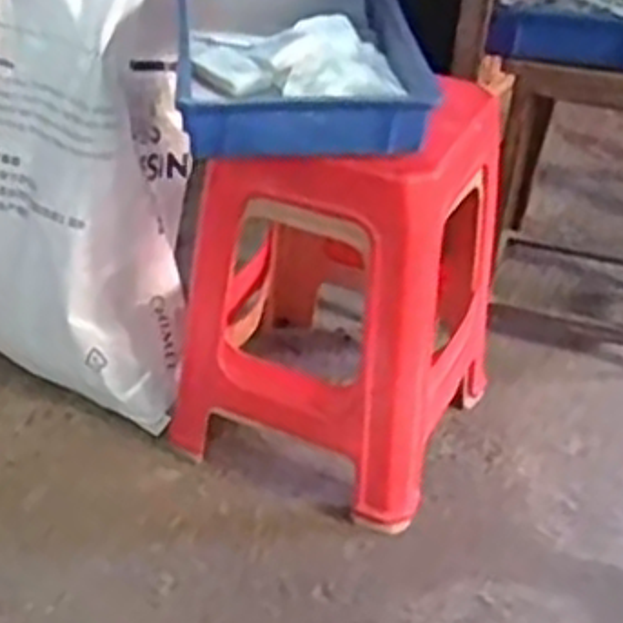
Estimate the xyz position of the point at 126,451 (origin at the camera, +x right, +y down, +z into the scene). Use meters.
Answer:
(-0.251, 0.190, 1.480)

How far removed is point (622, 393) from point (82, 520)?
0.791 m

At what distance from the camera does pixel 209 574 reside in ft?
4.353

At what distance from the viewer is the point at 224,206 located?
128.2 cm

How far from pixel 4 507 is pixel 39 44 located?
1.907 ft

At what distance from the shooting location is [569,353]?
5.547 ft

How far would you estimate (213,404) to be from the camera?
1412mm

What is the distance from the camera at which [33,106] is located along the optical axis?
4.526ft

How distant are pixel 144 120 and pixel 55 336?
0.327 meters

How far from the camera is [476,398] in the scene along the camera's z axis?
159.8 centimetres

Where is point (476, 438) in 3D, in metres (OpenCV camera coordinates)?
(0.227, 0.178, 1.562)

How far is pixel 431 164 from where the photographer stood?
1.207 m

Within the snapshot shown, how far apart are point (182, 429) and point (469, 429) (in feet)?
1.338

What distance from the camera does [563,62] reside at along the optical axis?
1.433 meters

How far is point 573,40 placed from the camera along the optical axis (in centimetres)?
141.3

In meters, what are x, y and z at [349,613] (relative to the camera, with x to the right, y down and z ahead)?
(0.044, 0.354, 1.292)

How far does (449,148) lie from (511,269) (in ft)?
2.042
